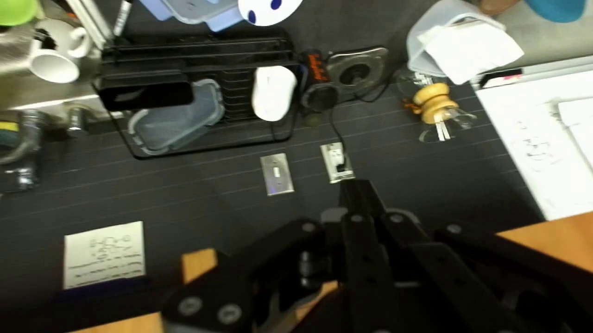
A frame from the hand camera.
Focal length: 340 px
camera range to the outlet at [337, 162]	921 mm.
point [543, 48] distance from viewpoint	1169 mm.
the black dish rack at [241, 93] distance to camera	812 mm.
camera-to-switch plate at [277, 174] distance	895 mm.
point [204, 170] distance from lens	883 mm.
